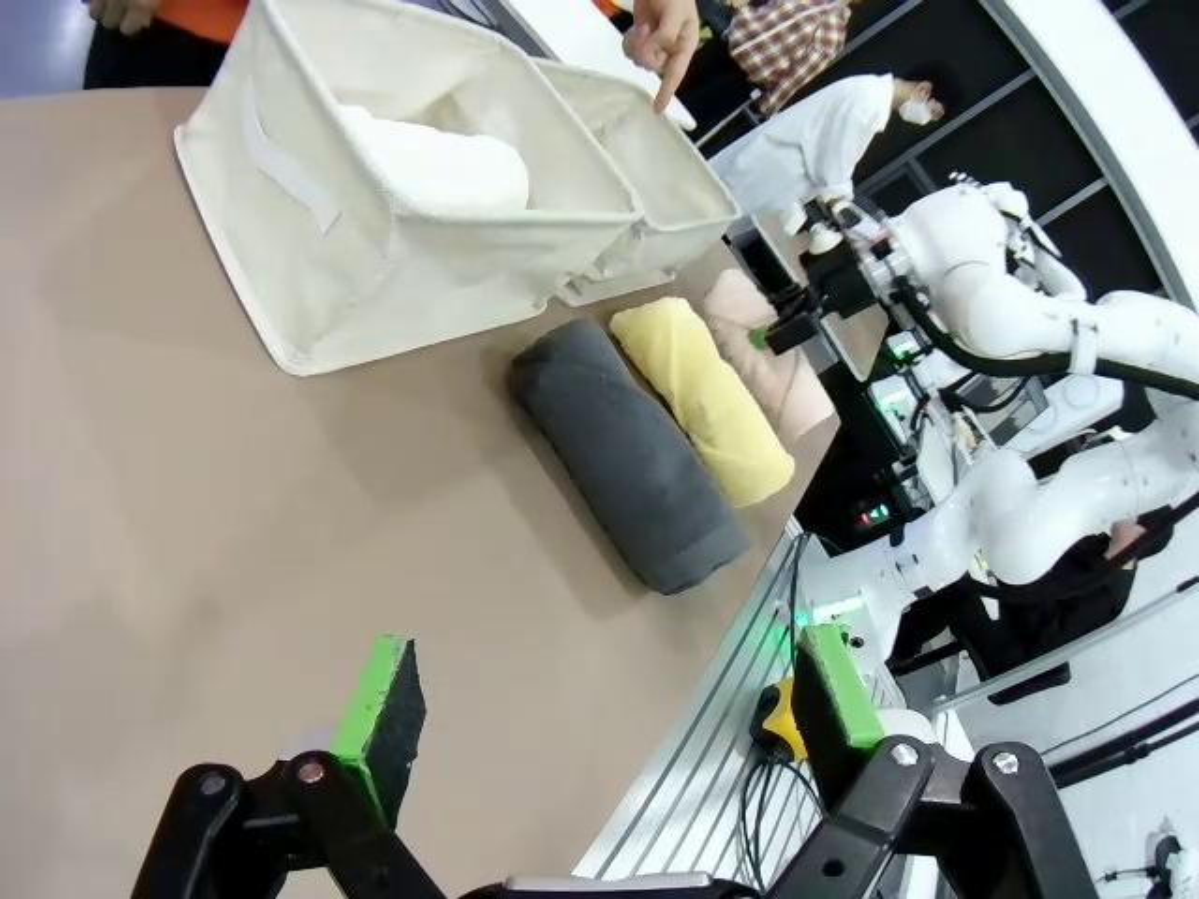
Is the dark grey towel at <647, 487> too wide to fit between the fingers when they open to 4 cm? Reply YES or NO.
=> YES.
For moving the yellow towel at <664, 336> to the dark grey towel at <647, 487>, state the direction in the image: up or down.
=> Down.
